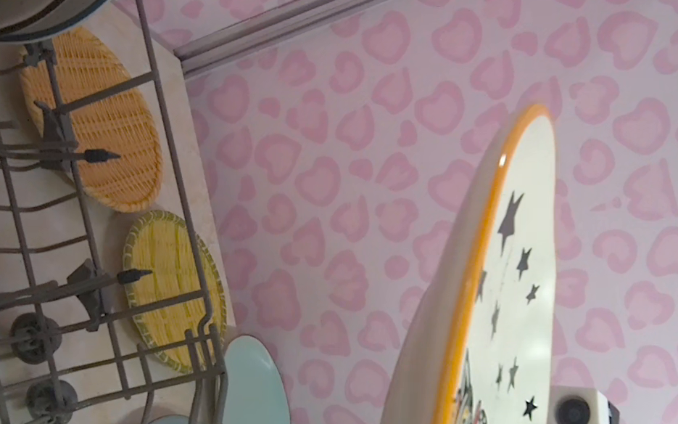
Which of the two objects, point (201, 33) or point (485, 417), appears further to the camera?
point (201, 33)

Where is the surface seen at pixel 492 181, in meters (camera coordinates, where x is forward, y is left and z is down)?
(0.096, -0.031, -0.005)

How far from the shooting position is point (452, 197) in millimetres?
715

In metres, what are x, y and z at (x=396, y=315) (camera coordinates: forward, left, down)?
(0.712, -0.087, 0.147)

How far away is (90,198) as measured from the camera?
1.661 feet

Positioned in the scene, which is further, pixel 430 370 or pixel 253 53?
pixel 253 53

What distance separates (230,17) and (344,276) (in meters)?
0.393

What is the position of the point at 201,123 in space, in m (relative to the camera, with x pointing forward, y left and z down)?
(0.834, 0.216, -0.125)

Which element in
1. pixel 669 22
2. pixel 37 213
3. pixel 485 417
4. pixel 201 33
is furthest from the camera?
pixel 201 33

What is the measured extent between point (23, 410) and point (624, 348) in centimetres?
68.1

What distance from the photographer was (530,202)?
15.4cm

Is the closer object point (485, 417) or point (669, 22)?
point (485, 417)

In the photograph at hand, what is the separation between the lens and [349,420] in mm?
706

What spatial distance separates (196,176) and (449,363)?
0.688 meters

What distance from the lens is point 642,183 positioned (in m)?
0.650

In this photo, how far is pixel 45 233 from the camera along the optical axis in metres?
0.442

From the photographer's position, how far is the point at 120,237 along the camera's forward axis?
53.1 centimetres

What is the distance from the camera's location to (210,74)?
0.841 meters

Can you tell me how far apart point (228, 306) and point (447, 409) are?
65.7 centimetres

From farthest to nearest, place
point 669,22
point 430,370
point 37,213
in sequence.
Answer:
point 669,22, point 37,213, point 430,370

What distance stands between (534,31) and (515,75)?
6.1 centimetres

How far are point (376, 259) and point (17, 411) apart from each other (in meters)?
0.478

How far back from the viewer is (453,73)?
73.8 centimetres
